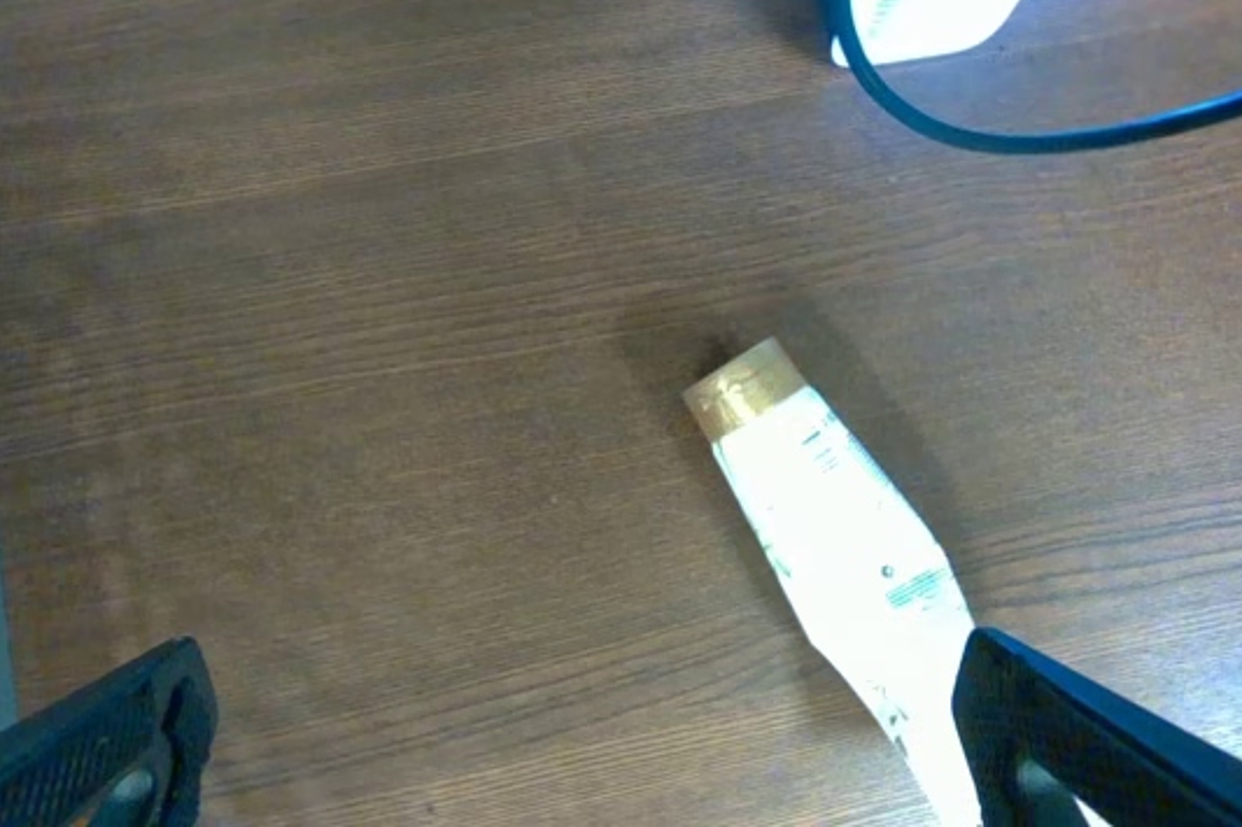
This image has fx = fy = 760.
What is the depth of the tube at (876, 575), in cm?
31.7
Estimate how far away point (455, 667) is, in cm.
33.3
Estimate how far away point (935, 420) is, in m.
0.36
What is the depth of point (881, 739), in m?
0.33
